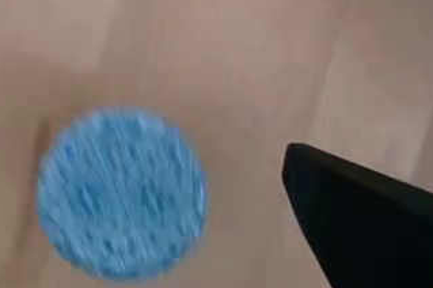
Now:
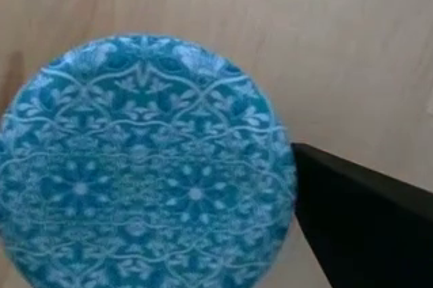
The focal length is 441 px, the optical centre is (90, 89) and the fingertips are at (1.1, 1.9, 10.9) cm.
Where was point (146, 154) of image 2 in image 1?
[124, 179]
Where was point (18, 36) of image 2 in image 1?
[45, 107]
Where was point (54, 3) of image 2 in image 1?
[68, 83]
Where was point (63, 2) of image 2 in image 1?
[73, 82]
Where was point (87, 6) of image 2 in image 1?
[88, 85]
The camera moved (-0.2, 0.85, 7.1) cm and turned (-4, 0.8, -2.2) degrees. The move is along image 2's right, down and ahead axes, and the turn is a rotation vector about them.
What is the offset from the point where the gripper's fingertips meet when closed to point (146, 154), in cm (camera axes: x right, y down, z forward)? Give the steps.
In image 1: (124, 179)
Lens distortion: small
With the camera's turn undone = (124, 179) rotated by (4, -0.8, 2.2) degrees = (115, 148)
Parallax in x = 115 - 146 = -31 px
Pixels from centre = 115 - 90 = 25 px
Depth = (focal length × move right - pixels from centre × move ahead) / parallax = (441 × (-0.2) - 25 × 7.1) / (-31) = (-88.2 - 177.5) / (-31) = -265.7 / (-31) = 8.6 cm
Right of the camera = (x - centre x) × depth / focal length = (146 - 90) × 8.6 / 441 = 1.1 cm
Down from the camera = (y - centre y) × depth / focal length = (154 - 89) × 8.6 / 441 = 1.3 cm
Offset = (right, down, depth) - fingertips = (1.1, 1.3, 8.6) - (1.1, 1.9, 10.9) = (0.0, -0.6, -2.3) cm
Would the fingertips close on that exact spot? maybe
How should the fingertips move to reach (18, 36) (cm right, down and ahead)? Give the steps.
In image 1: (45, 107)
Lens distortion: small
With the camera's turn undone = (45, 107) rotated by (4, -0.8, 2.2) degrees = (39, 74)
Parallax in y = 74 - 36 = 38 px
Pixels from centre = 74 - 89 = -15 px
Depth = (focal length × move down - pixels from centre × move ahead) / parallax = (441 × 0.85 - (-15) × 7.1) / 38 = (374.85 - (-106.5)) / 38 = 481.35 / 38 = 12.7 cm
Right of the camera = (x - centre x) × depth / focal length = (18 - 90) × 12.7 / 441 = -2.1 cm
Down from the camera = (y - centre y) × depth / focal length = (36 - 89) × 12.7 / 441 = -1.5 cm
Offset = (right, down, depth) - fingertips = (-2.1, -1.5, 12.7) - (1.1, 1.9, 10.9) = (-3.2, -3.4, 1.8) cm
Would the fingertips close on that exact spot? no
